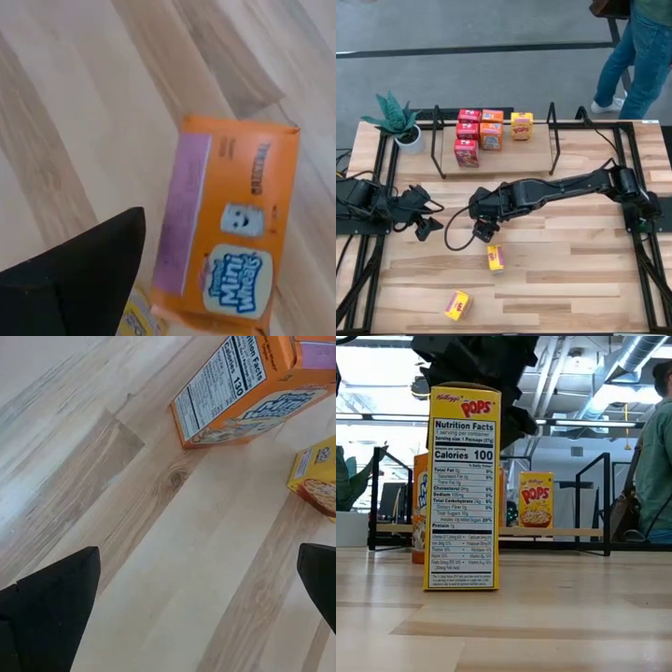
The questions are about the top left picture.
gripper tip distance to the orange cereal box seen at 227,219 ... 1.3cm
